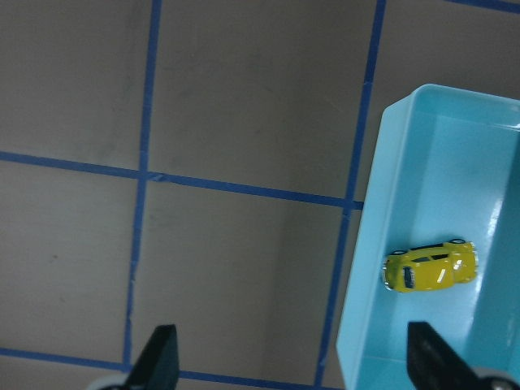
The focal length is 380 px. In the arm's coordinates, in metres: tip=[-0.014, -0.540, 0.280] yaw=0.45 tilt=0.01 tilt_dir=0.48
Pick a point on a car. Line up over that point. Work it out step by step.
Car: pixel (437, 266)
Spot straight below the gripper: (270, 222)
Gap right in the picture ≈ 0.181 m
Gap up in the picture ≈ -0.045 m
Picture right, in the arm's axes = (cos(yaw), sin(yaw)) = (cos(0.45), sin(0.45)) = (0.900, 0.435)
Picture up, in the arm's axes = (-sin(yaw), cos(yaw)) = (-0.435, 0.900)
Move = gap right × picture right + gap up × picture up = 0.181 × (0.900, 0.435) + (-0.045) × (-0.435, 0.900) = (0.182, 0.038) m
New position = tip + move = (-0.014, -0.540) + (0.182, 0.038) = (0.168, -0.502) m
Distance to move = √(0.182² + 0.038²) = 0.186 m
Lined up already (within 0.02 m)? 0.186 ≥ 0.02, so no
